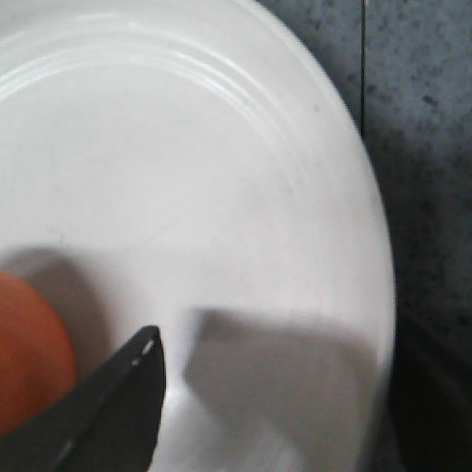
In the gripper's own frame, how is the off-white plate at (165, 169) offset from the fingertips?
Left by 3.6 cm, up by 3.4 cm and forward by 4.9 cm
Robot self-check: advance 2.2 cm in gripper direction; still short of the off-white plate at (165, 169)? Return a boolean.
True
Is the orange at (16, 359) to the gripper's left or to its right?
Left
